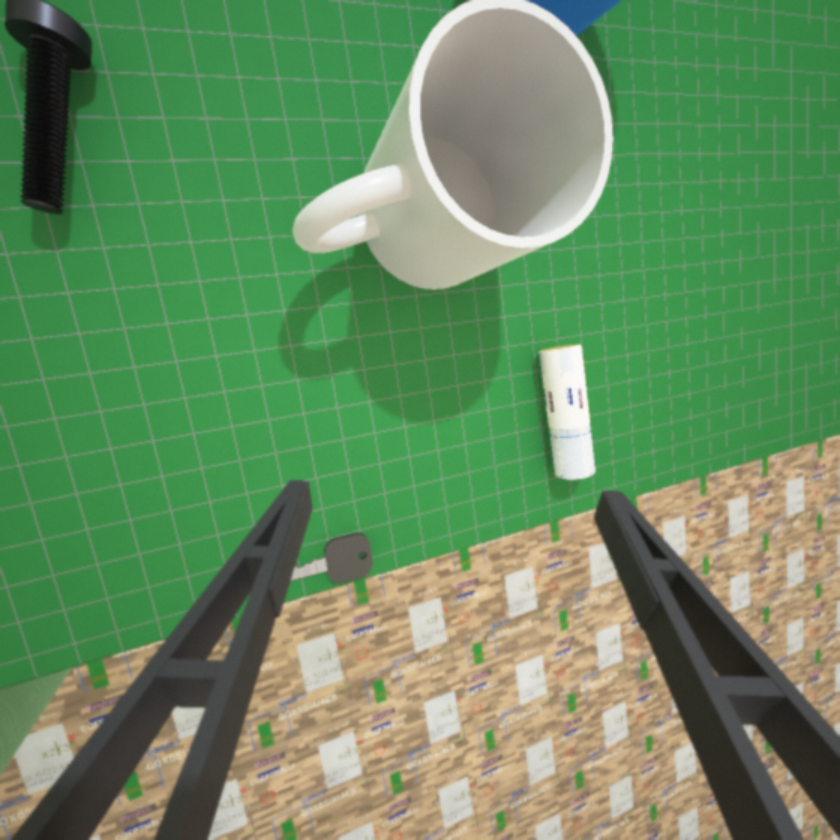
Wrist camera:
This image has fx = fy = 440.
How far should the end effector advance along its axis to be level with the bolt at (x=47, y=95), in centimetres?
9.9 centimetres

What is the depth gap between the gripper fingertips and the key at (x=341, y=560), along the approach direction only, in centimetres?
5.6 centimetres

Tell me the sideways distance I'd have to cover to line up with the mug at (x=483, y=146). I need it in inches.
0.7 inches to the right

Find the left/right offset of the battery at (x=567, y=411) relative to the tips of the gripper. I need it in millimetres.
66 millimetres to the right

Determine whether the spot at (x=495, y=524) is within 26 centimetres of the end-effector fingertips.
yep

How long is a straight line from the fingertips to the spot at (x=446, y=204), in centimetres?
8.7 centimetres

